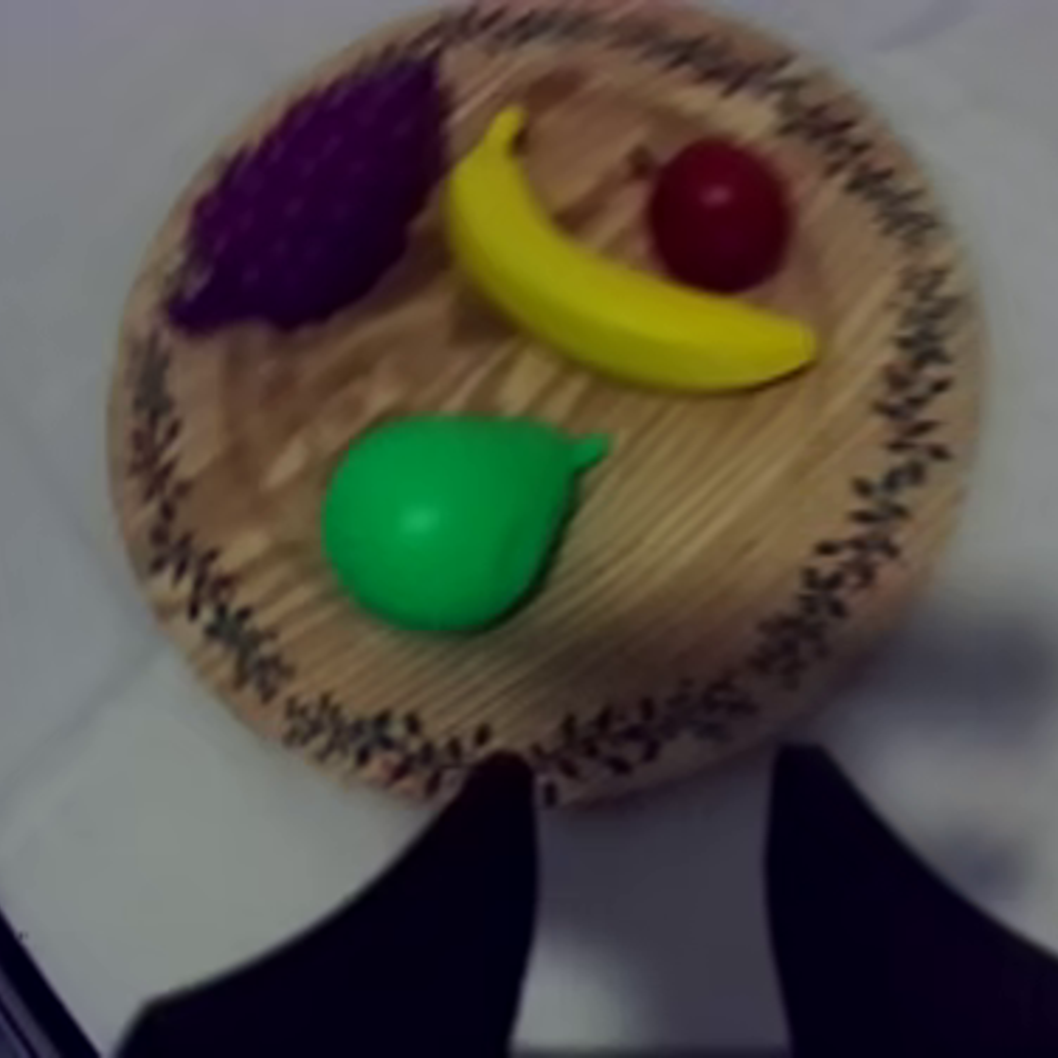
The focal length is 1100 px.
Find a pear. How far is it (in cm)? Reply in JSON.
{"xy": [451, 485], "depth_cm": 29.1}
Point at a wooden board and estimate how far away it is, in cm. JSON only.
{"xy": [772, 493], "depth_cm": 33.6}
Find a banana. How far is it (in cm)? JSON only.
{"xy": [654, 333], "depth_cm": 31.9}
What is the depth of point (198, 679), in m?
0.336
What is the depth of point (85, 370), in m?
0.367
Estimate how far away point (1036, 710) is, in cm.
32.2
